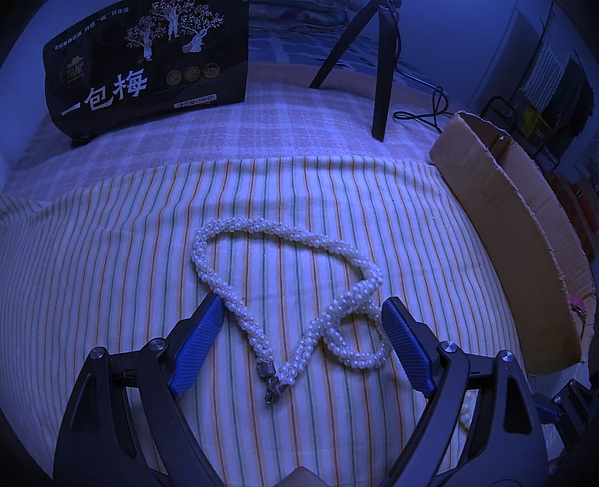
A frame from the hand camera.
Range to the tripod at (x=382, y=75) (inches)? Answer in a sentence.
Its depth is about 7.4 inches.
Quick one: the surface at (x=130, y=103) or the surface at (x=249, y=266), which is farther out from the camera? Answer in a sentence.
It's the surface at (x=130, y=103).
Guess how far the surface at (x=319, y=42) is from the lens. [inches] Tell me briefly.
Close to 22.0 inches.
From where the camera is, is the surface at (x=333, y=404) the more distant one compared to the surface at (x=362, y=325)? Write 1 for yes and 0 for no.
0
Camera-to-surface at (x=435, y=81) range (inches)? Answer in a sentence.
That's 49.3 inches.
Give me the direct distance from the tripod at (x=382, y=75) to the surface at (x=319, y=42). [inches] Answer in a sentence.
My estimate is 23.6 inches.
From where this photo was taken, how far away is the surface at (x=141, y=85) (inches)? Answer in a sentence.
It's roughly 5.9 inches from the lens.
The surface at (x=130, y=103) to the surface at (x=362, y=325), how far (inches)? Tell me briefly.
Around 11.0 inches.
